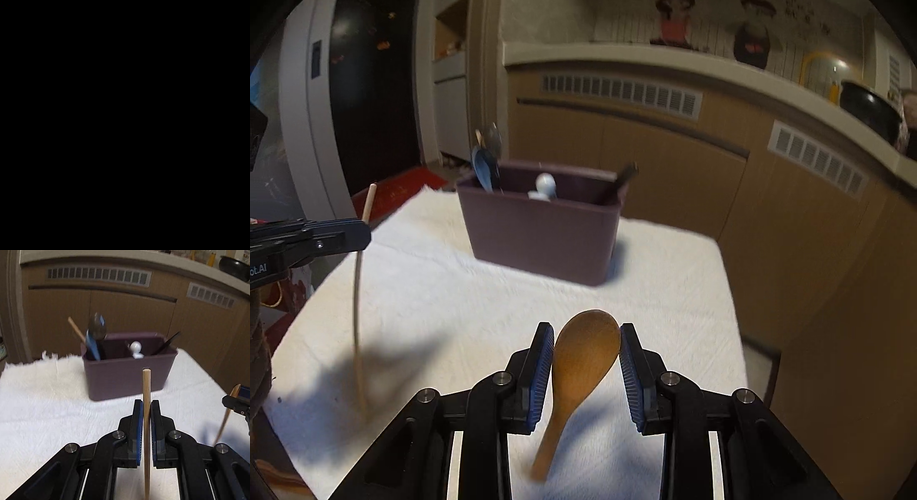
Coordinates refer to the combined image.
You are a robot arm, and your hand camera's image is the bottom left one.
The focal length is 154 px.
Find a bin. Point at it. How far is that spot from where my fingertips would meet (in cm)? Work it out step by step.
Where the fingertips would meet: at (147, 404), depth ≈ 13.1 cm
Bin: at (128, 375), depth ≈ 28.7 cm
Ahead = object depth - fingertip depth = 28.7 - 13.1 = 15.6 cm
Right of the fingertips ≈ -3.5 cm
Down from the fingertips ≈ -1.6 cm
Straight-line distance = sqrt(ahead^2 + right^2 + down^2) = sqrt(15.6^2 + (-3.5)^2 + (-1.6)^2) = 16.1 cm
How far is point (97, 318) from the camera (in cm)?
24.8
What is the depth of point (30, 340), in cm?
86.1
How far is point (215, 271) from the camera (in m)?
0.598
